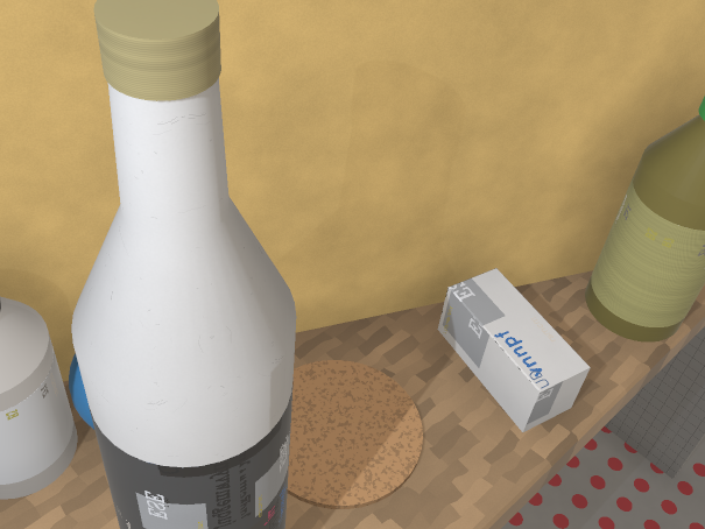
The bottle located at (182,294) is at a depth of 9.4 in.
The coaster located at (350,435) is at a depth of 18.3 in.
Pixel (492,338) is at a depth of 18.7 in.
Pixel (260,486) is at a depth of 12.3 in.
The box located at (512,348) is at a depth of 18.5 in.
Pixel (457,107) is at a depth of 16.9 in.
